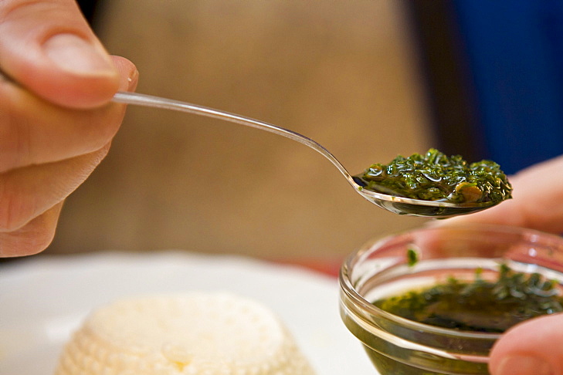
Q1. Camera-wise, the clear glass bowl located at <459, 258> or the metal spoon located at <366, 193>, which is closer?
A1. It's the metal spoon.

